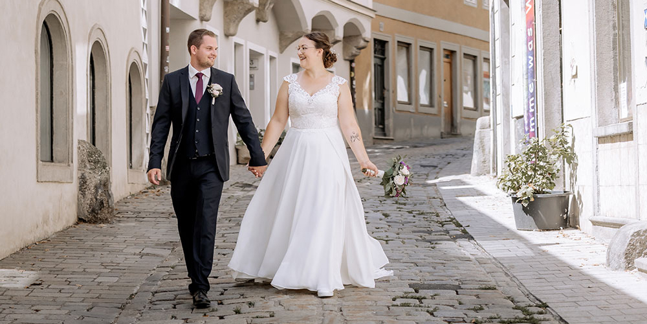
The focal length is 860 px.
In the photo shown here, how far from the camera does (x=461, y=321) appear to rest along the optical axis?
521 centimetres

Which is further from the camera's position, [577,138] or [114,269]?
[577,138]

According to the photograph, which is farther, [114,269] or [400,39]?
[400,39]

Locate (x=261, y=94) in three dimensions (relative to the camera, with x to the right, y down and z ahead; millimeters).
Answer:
(-1483, -1607, 20578)

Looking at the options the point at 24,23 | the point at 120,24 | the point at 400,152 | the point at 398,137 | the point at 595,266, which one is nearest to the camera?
the point at 595,266

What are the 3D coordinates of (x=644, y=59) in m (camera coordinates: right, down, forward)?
(2.80, -0.89, 7.48)

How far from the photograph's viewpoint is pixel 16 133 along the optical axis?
27.4ft

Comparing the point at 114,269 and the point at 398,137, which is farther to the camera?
the point at 398,137

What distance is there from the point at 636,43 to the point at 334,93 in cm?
301

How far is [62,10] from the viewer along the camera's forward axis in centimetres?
1002

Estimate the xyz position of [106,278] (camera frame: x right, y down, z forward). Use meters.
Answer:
(-1.79, 0.96, 7.07)

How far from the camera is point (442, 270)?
726 cm

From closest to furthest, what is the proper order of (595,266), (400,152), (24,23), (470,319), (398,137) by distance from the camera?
(470,319) → (595,266) → (24,23) → (400,152) → (398,137)

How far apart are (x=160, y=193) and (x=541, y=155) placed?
6535 millimetres

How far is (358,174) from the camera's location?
1727cm

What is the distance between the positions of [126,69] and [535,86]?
6253mm

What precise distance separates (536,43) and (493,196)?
293 cm

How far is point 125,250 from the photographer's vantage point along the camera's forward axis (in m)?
8.63

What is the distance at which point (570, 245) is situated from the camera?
866cm

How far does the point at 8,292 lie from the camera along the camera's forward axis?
20.7 ft

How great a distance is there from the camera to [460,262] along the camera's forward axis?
25.5 feet

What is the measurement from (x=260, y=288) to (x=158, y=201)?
23.1 feet

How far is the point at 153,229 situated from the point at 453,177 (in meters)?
8.15
